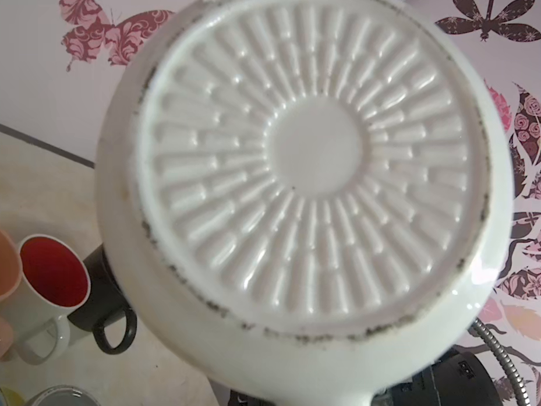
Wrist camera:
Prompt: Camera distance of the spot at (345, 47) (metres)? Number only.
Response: 0.082

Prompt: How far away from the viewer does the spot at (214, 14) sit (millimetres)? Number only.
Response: 81

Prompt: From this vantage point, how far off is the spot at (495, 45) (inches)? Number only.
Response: 28.8

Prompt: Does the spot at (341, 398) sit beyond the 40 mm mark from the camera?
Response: yes

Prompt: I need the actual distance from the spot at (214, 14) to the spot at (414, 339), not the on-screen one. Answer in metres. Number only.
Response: 0.071

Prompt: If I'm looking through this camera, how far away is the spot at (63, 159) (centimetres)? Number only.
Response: 72.9

